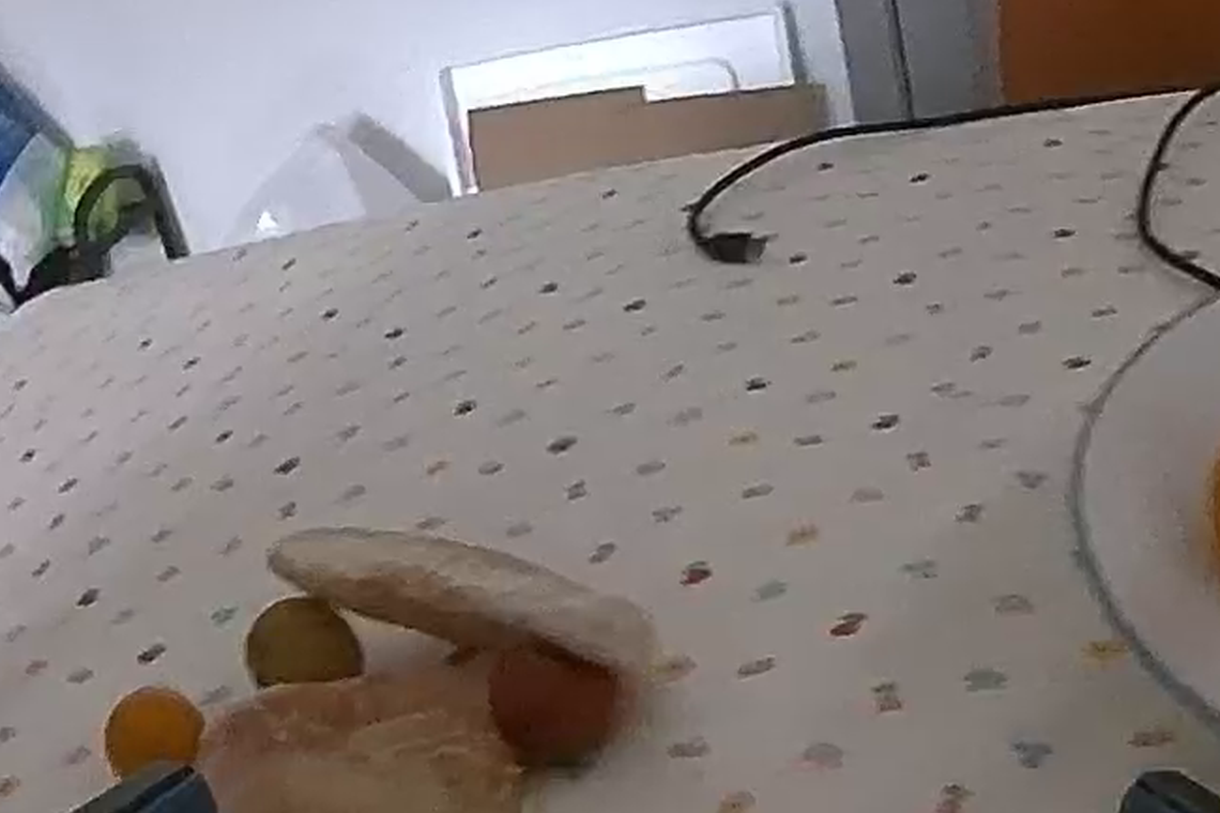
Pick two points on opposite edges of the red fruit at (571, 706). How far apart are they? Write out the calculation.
True size ≈ 2.6 cm
Opposite edges: (490, 706), (622, 706)
Size in pixels = 622 − 490 = 132 px
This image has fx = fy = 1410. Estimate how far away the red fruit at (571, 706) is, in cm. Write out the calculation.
Depth = focal length × true size ÷ size in pixels = 1410 × 2.6 ÷ 132 = 27.8 cm
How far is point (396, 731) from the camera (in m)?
0.266
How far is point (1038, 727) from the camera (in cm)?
25.5
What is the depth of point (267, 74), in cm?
185.4
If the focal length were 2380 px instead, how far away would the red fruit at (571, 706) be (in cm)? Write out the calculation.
Depth = focal length × true size ÷ size in pixels = 2380 × 2.6 ÷ 132 = 46.9 cm
